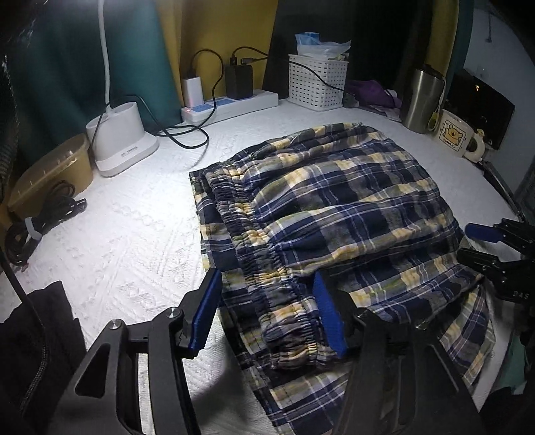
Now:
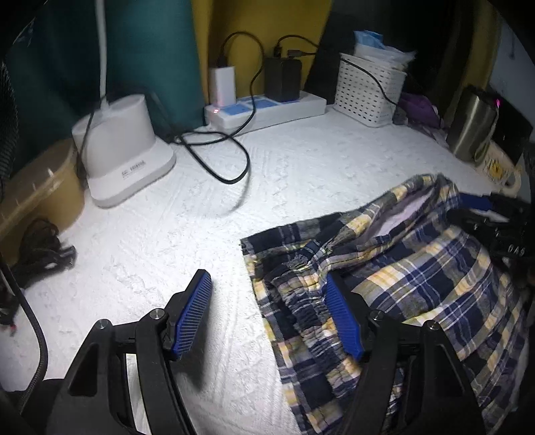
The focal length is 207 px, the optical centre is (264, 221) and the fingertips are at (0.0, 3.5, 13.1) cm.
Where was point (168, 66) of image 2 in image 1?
[150, 80]
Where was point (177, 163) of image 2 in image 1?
[160, 146]
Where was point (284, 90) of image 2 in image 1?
[239, 90]
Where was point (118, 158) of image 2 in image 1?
[118, 145]
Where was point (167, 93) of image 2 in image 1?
[151, 99]
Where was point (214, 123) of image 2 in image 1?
[187, 119]
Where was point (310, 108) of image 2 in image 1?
[263, 102]
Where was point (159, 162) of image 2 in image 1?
[147, 145]
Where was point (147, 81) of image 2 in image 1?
[137, 91]
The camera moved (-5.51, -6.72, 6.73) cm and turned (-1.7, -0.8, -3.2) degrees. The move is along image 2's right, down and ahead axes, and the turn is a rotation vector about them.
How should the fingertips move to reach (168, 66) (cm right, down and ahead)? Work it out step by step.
Match in image 1: (150, 80)
Lens distortion: too large to triangulate
Estimated depth: about 15.0 cm
Right of the camera: about -10.0 cm
Down from the camera: about -16.0 cm
Offset = (right, down, depth) - fingertips = (-10.0, -16.0, 15.0) - (0.0, 3.5, 13.1) = (-10.0, -19.5, 1.9) cm
Would closing now pinch that exact spot? no
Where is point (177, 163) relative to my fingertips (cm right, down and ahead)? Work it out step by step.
Match in image 1: (160, 146)
Lens distortion: too large to triangulate
Estimated depth: about 20.2 cm
Right of the camera: about -9.4 cm
Down from the camera: about -6.2 cm
Offset = (right, down, depth) - fingertips = (-9.4, -6.2, 20.2) - (0.0, 3.5, 13.1) = (-9.4, -9.7, 7.1) cm
Would closing now pinch that exact spot? no
